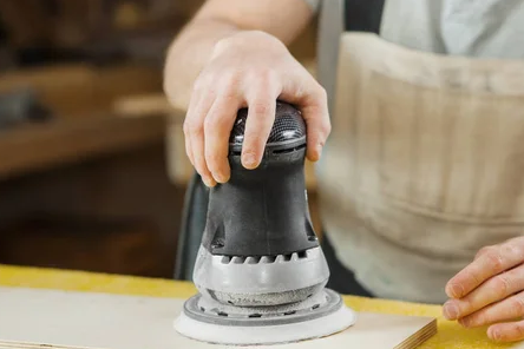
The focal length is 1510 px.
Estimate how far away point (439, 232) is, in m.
1.398
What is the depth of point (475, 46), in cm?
135.9
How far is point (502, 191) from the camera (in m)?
1.370
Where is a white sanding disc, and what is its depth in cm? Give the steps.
Position in the image: (266, 330)
Edge pixels: (178, 333), (353, 323)
Size in pixels = sqrt((353 - 178)**2 + (333 - 323)**2) = 175 px
Physical size ~ 12.4 cm
Depth = focal length * physical size / size in pixels = 1510 * 12.4 / 175 = 107.0 cm
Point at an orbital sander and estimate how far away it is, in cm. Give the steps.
Position in the image: (263, 250)
Edge pixels: (256, 344), (277, 101)
Size in pixels = sqrt((277 - 256)**2 + (344 - 101)**2) = 244 px
Physical size ~ 17.3 cm
Depth = focal length * physical size / size in pixels = 1510 * 17.3 / 244 = 107.1 cm
